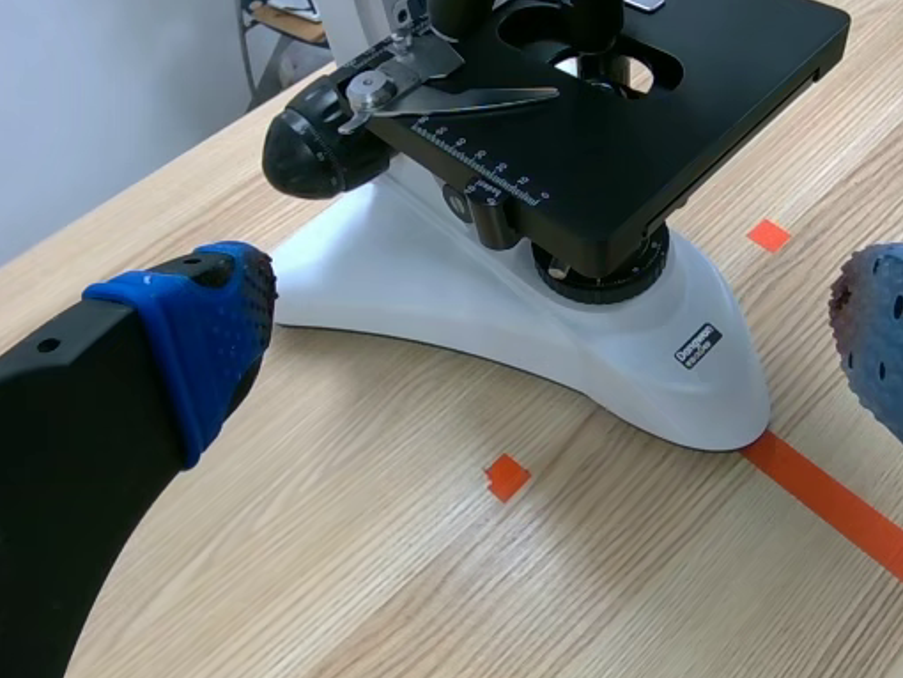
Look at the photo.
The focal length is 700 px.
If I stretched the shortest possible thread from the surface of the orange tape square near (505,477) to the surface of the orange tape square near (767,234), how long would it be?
20 centimetres

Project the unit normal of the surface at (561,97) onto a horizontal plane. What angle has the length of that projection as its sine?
2 deg

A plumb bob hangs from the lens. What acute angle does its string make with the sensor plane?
55 deg

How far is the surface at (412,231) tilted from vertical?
64 deg

